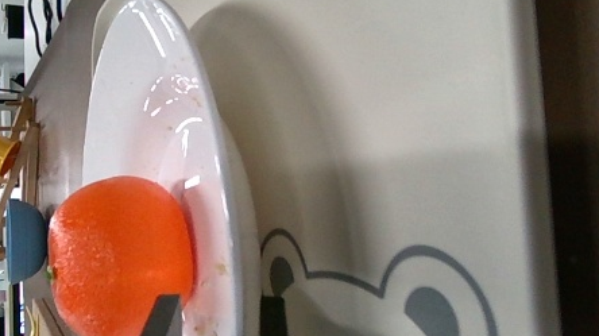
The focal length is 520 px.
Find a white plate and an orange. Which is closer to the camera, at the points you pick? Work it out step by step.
White plate: at (154, 126), depth ~ 25.8 cm
Orange: at (119, 234), depth ~ 21.0 cm
Compare the depths: 21.0 < 25.8
Answer: orange
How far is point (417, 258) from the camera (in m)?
0.129
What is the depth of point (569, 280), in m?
0.098
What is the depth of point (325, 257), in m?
0.164
